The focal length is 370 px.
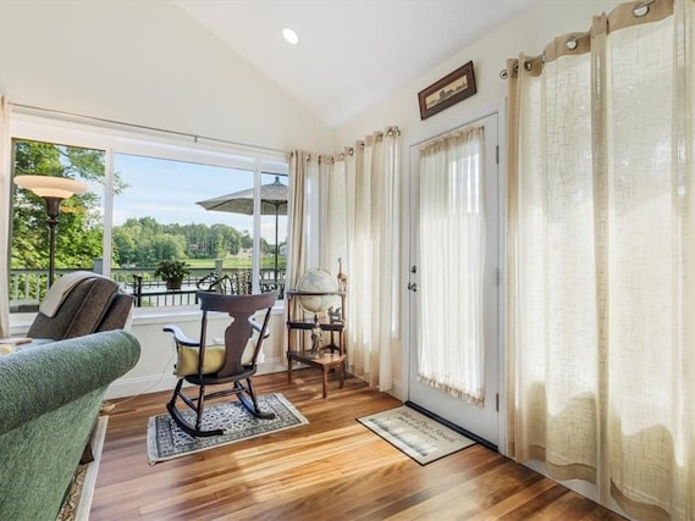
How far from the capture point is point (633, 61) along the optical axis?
1.60 metres

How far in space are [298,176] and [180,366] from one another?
7.13 ft

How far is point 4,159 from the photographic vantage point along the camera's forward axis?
2.71 meters

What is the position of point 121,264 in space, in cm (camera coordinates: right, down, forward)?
(-202, 3, 335)

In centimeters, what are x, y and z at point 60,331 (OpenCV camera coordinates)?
(-169, 42, 221)

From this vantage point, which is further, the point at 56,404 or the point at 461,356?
the point at 461,356

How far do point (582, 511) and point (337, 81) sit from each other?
11.6 feet

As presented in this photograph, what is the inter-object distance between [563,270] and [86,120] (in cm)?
364

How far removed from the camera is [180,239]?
361 cm

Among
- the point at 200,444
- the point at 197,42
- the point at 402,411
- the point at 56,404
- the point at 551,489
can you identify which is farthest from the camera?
the point at 197,42

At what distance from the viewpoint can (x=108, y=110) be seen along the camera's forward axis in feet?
10.3

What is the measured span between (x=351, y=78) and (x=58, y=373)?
3.26 m

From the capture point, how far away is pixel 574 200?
1828 millimetres

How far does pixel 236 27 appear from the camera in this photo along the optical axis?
3325mm

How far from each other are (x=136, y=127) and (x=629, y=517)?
4164 mm

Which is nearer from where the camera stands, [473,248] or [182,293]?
[473,248]

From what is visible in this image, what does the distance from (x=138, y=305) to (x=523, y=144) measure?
3.40 metres

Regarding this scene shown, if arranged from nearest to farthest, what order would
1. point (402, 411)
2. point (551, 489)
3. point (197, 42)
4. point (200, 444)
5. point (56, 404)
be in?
point (56, 404) → point (551, 489) → point (200, 444) → point (402, 411) → point (197, 42)

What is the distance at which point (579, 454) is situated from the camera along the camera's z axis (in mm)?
1814

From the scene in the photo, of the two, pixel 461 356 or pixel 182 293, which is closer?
pixel 461 356

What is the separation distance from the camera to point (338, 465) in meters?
2.10

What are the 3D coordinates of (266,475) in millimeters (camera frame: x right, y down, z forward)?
(-434, 1161, 2011)

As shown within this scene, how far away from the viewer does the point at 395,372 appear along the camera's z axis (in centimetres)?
321
